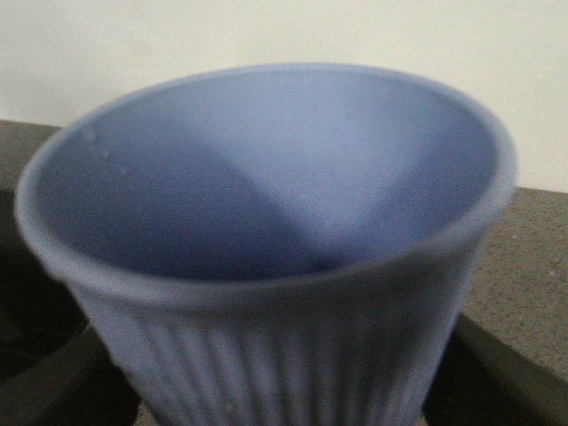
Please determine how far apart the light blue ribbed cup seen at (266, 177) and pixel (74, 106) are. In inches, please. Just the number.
14.7

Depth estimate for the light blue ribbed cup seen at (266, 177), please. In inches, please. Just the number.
4.8

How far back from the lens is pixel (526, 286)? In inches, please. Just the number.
12.6

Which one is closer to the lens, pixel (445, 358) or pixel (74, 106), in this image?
pixel (445, 358)

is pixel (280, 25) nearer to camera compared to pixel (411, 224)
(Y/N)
N

